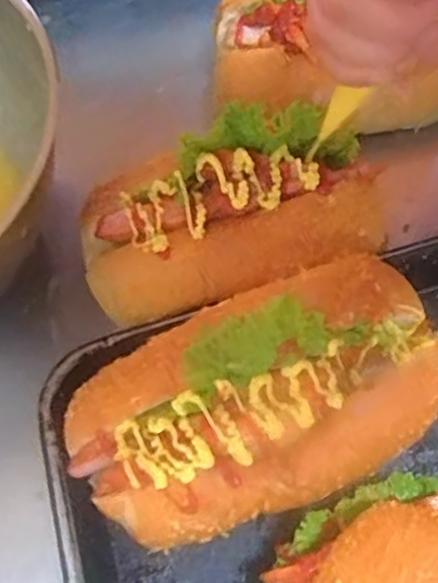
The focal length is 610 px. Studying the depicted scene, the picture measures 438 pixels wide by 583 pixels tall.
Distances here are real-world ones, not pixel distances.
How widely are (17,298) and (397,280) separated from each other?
7.60 inches

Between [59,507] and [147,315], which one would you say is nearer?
[59,507]

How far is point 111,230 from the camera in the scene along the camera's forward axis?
281 mm

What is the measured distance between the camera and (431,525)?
0.220 meters

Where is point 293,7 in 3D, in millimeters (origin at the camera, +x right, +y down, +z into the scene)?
(42, -156, 333)

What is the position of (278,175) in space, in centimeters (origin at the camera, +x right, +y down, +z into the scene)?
(2.8, -5.3, 28.1)

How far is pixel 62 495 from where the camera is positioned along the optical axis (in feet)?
0.837

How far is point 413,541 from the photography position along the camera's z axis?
0.702 feet

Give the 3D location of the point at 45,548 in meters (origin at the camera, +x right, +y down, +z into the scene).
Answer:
(-0.074, 0.112, 0.277)

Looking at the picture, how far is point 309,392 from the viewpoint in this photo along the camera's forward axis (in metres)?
0.239

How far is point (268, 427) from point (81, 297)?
0.139m

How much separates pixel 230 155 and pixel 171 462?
0.134 m

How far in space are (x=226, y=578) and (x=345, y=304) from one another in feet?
0.424

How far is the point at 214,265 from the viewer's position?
0.274 metres

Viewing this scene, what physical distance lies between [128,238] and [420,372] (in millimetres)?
141

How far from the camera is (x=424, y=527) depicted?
0.219 m

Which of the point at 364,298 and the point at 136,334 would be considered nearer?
the point at 364,298

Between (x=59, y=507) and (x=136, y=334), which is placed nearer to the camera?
(x=59, y=507)

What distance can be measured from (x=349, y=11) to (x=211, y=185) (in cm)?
10.1

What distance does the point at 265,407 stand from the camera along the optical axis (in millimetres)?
242

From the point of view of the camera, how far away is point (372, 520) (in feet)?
0.747
